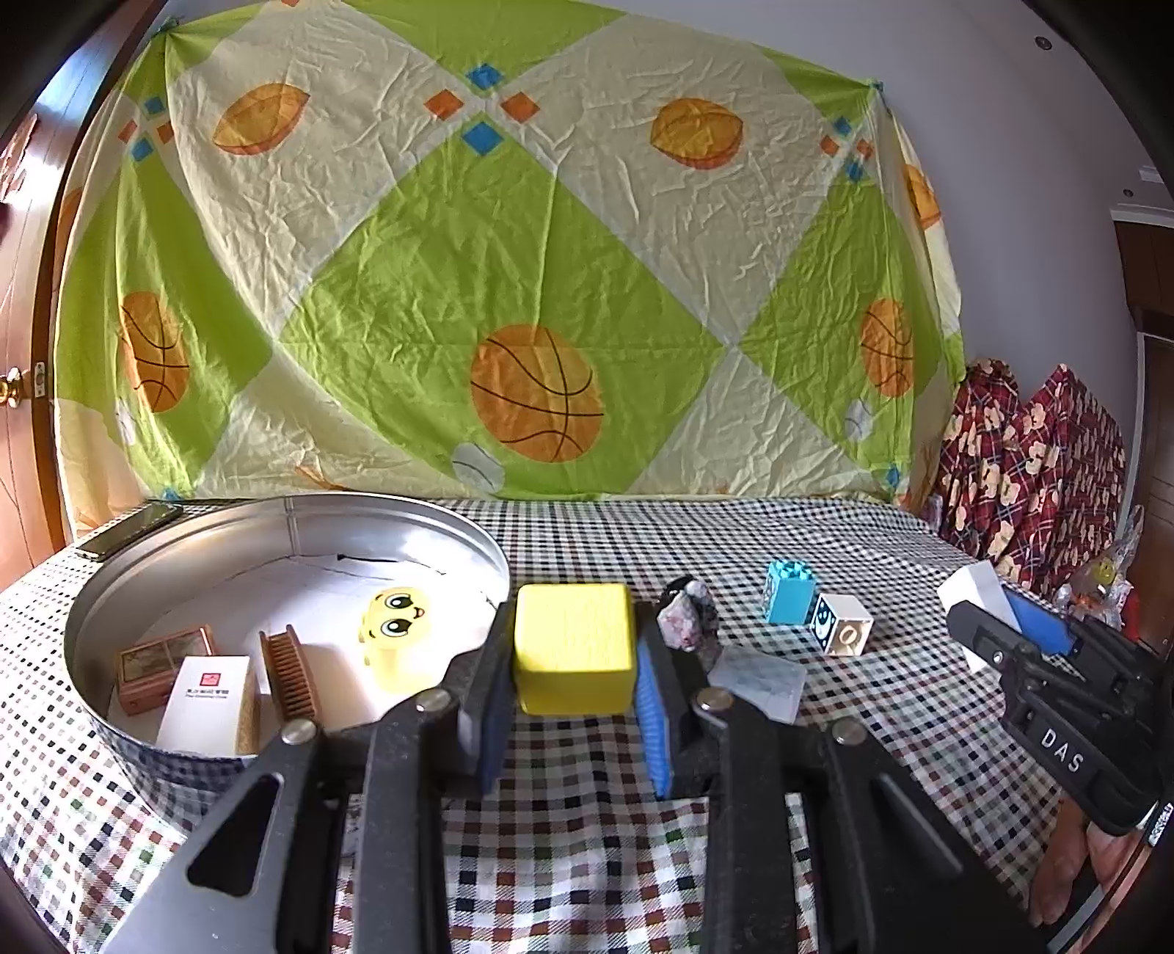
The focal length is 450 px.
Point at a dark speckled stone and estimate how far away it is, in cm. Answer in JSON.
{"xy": [687, 616], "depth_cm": 21.4}
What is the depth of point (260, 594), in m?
0.273
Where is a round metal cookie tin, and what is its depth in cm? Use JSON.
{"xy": [286, 514], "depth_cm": 30.9}
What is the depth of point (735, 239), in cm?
47.7
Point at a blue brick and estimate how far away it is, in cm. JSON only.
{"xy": [789, 590], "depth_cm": 30.3}
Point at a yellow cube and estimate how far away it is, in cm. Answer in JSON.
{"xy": [574, 646], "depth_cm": 10.0}
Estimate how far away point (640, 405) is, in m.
0.529
